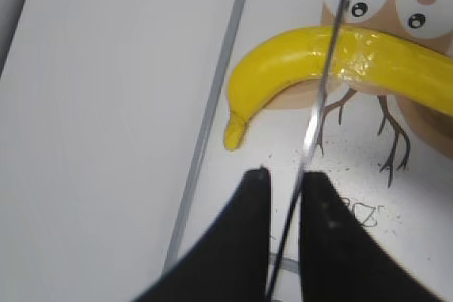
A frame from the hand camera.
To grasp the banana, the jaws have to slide right.
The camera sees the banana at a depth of 0.297 m.
